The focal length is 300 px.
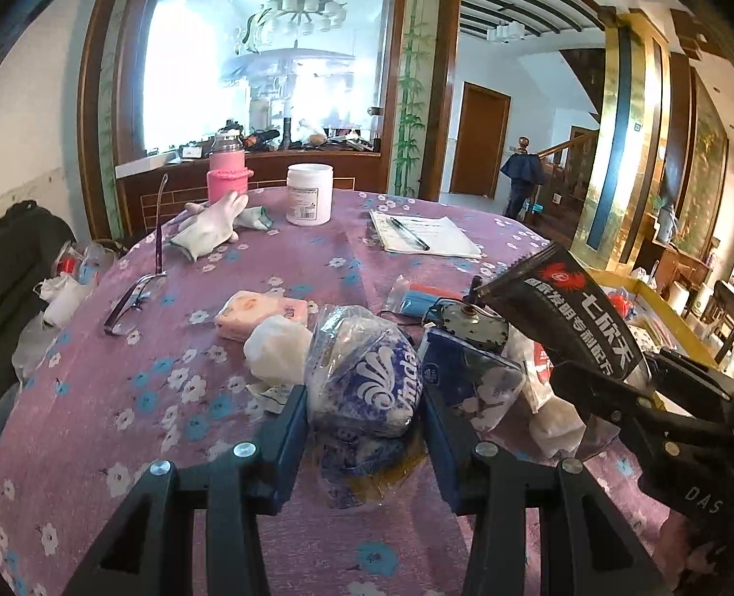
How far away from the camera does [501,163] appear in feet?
14.889

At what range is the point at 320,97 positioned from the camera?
108.5 cm

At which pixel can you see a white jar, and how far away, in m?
[310, 195], 0.496 m

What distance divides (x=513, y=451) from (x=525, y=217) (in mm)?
3530

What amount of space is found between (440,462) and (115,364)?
287 mm

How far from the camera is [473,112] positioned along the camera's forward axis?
4058 mm

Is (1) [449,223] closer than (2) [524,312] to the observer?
No

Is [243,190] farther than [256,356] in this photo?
Yes

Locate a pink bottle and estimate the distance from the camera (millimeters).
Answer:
[228,176], 450 millimeters

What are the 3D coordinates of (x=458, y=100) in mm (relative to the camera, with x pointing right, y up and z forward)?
(1481, 3252, 3912)

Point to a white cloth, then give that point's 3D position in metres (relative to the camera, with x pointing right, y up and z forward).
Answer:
(277, 347), at (-0.062, -0.034, 0.199)

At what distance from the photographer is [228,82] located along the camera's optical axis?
1011 millimetres

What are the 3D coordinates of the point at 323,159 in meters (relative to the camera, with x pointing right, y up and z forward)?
(-0.174, 0.563, 1.103)

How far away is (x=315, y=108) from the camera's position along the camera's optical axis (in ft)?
3.638

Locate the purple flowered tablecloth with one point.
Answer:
[126,376]

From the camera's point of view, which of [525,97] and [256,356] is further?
[525,97]

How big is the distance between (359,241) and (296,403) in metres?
0.395

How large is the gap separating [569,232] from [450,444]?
330.5 cm

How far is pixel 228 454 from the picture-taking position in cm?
7.1

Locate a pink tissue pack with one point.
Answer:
(256, 315)

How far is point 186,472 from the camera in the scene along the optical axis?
2.42 inches

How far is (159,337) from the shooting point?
24.0cm
